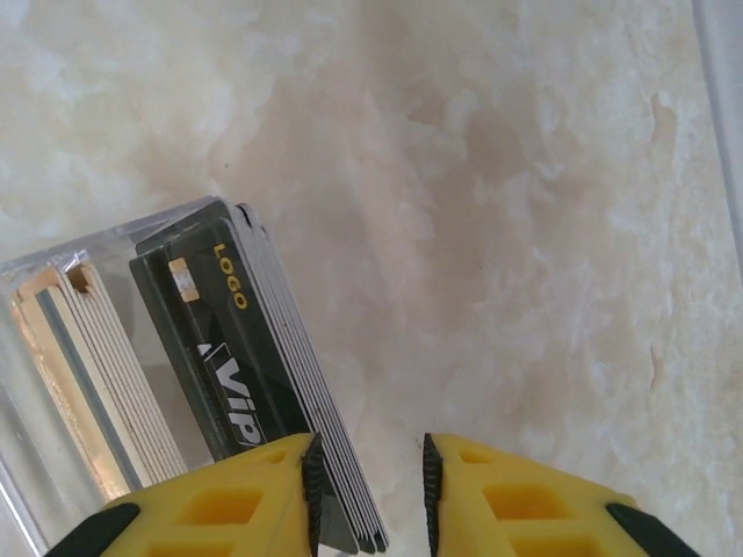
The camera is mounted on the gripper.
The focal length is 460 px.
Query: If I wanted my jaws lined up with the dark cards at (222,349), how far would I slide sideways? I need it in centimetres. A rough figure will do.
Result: left 4 cm
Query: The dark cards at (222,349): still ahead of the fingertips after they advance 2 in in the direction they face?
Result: no
